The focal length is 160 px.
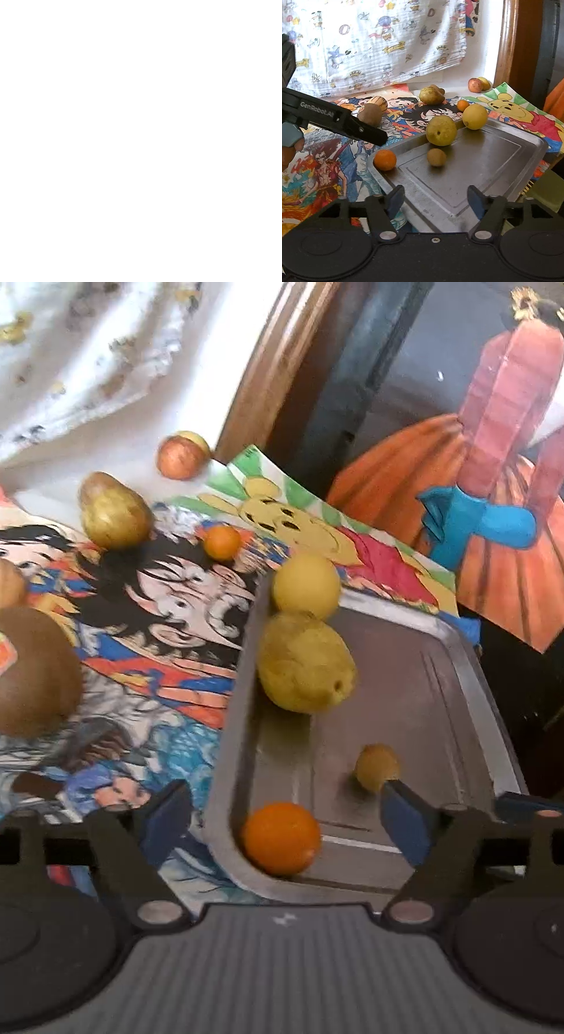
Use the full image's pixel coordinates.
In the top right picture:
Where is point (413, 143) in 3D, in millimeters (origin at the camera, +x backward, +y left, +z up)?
(-282, 16, -5)

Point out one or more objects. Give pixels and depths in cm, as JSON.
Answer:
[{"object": "lemon", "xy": [475, 116], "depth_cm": 31.2}, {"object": "metal tray", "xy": [477, 173], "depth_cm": 22.1}, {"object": "yellow-green pear", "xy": [442, 130], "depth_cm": 25.4}, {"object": "tiny brown fruit", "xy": [436, 156], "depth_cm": 23.0}]

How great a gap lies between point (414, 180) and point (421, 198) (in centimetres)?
3.5

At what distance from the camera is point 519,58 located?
0.520 m

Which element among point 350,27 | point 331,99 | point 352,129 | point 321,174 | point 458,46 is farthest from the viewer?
point 458,46

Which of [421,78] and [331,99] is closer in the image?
[331,99]

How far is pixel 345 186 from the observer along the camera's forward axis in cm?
20.2

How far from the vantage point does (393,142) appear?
0.289m

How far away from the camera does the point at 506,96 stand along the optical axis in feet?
1.777

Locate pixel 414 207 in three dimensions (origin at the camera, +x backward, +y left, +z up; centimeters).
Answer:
(-17.6, 1.1, -7.7)

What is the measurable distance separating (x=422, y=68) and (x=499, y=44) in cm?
34.7

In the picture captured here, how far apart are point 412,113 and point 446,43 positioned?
0.305 metres

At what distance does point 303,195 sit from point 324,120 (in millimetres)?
146

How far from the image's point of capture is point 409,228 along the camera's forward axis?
0.500 feet

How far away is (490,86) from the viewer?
614 mm

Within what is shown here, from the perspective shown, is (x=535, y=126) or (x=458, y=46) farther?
(x=458, y=46)

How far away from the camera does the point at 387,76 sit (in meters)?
0.481

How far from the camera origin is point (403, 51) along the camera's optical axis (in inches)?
17.79
